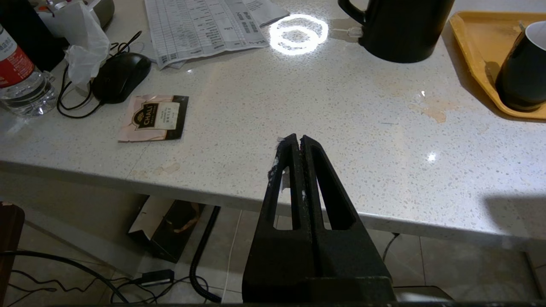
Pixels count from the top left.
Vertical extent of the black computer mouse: 3.3 cm
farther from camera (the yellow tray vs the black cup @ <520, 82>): the yellow tray
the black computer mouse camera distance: 42.8 cm
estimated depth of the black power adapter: 105.9 cm
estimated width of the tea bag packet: 9.0 cm
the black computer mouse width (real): 5.9 cm
